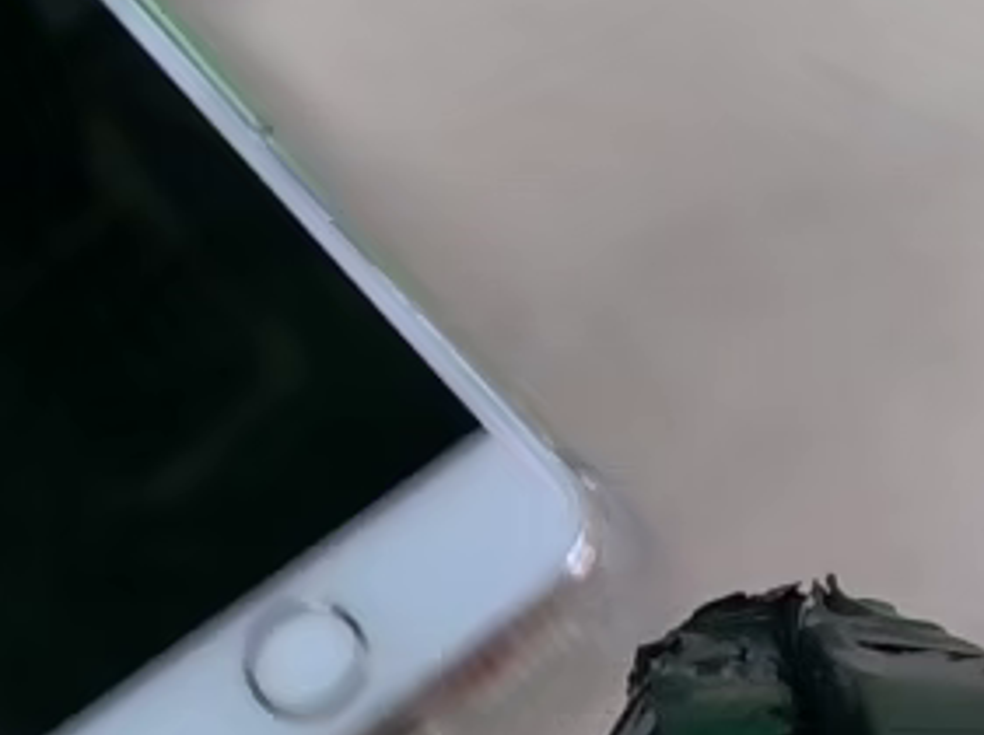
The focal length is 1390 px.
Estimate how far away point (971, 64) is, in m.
0.16
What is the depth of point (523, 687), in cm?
12.4
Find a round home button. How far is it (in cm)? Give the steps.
Location: (302, 659)
Endpoints: (246, 661), (365, 661)
Apparent size = 365 - 246 = 119 px
Actual size ≈ 1.0 cm
Distance = focal length · actual size / apparent size = 1390 · 1.0 / 119 = 11.7 cm
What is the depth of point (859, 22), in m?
0.16
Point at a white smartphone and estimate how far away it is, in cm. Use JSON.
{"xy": [257, 596], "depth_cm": 12.2}
